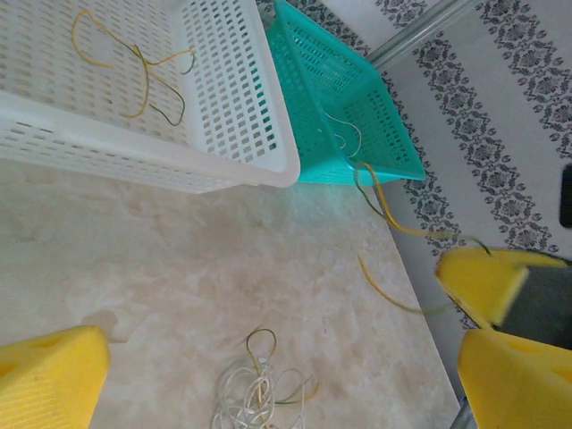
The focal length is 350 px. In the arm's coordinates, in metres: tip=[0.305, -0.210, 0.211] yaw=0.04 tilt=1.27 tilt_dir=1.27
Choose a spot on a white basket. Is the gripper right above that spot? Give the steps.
White basket: pixel (189, 151)
Where the gripper would land: (30, 419)
Offset right in the picture ≈ 0.001 m
Offset up in the picture ≈ 0.144 m
Picture right, in the arm's axes = (cos(yaw), sin(yaw)) = (cos(0.04), sin(0.04)) = (0.999, 0.040)
Picture up, in the arm's axes = (-sin(yaw), cos(yaw)) = (-0.040, 0.999)
Move = offset right × picture right + offset up × picture up = 0.001 × (0.999, 0.040) + 0.144 × (-0.040, 0.999) = (-0.005, 0.144) m
Target = tip + move = (0.305, -0.210) + (-0.005, 0.144) = (0.300, -0.066) m
Distance to move = √((-0.005)² + 0.144²) = 0.144 m
Lined up (within 0.02 m)? 0.144 ≥ 0.02, so no
